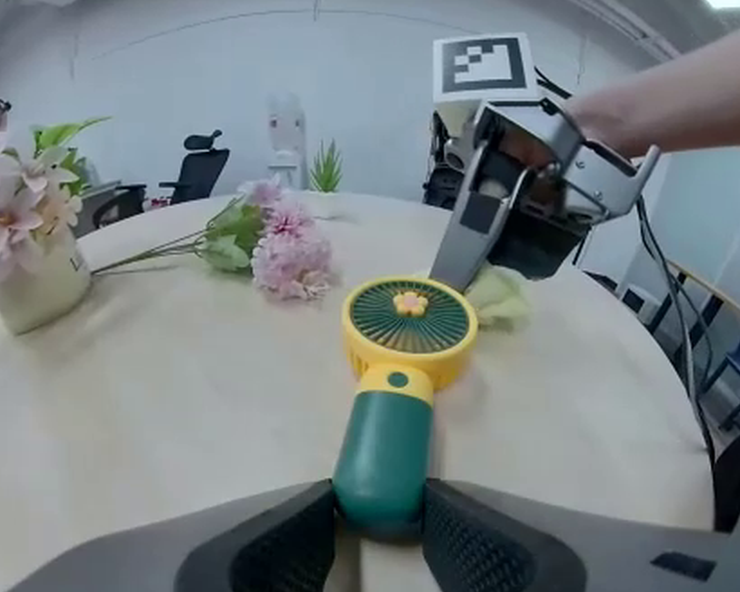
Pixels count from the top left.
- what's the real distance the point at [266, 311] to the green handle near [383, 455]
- Roughly 17.4 centimeters.
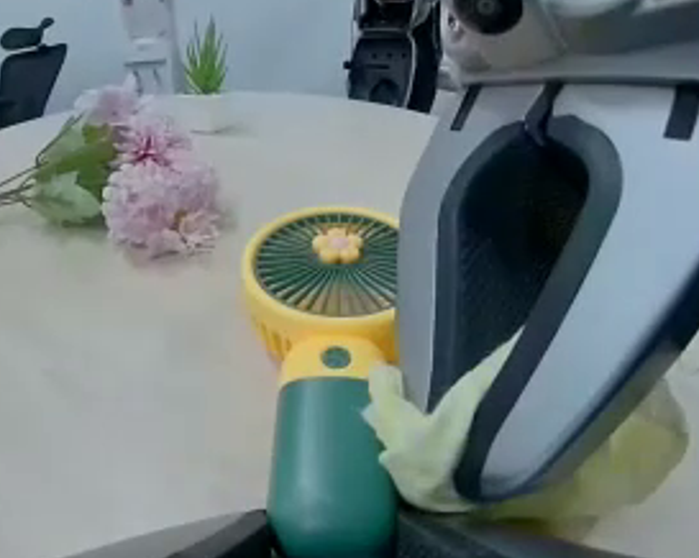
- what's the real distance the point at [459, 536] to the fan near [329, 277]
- Roughly 9.0 centimeters.
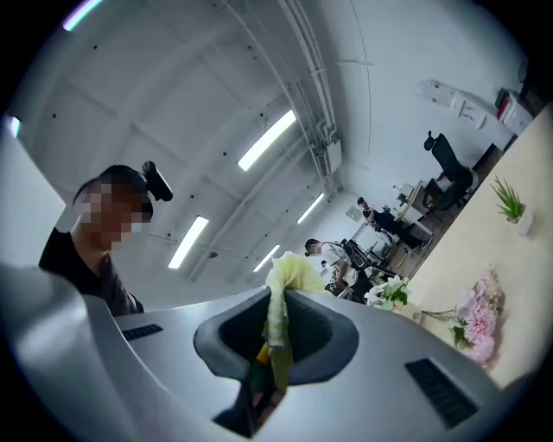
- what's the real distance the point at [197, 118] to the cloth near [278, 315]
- Roughly 289.0 centimeters.
